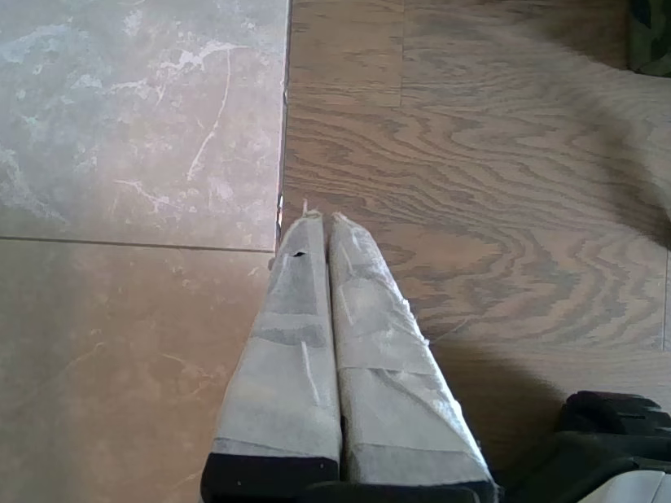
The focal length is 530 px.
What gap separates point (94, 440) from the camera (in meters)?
0.56

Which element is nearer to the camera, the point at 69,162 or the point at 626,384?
the point at 69,162

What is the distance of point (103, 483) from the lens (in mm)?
555

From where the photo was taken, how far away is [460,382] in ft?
1.99

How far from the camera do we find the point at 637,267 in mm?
629

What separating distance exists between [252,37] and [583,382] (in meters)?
0.54

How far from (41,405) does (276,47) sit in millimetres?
483

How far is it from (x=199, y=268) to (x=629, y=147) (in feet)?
1.65

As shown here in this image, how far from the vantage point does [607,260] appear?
626 mm

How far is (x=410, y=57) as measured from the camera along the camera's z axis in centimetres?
60.8

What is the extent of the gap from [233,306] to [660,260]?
482 millimetres

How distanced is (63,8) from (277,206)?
0.33 meters

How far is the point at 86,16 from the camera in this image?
0.57 meters

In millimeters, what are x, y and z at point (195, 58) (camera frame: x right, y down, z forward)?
(-159, -219, 582)

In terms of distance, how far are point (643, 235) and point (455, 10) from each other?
33.0 centimetres

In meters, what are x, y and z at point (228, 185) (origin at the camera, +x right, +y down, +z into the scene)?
(-0.121, -0.074, 0.582)

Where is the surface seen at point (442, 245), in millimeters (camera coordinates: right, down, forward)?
(118, -6, 607)

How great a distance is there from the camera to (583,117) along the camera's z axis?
0.63m

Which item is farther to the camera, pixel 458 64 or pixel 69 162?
pixel 458 64

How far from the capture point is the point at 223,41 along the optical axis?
1.923 feet
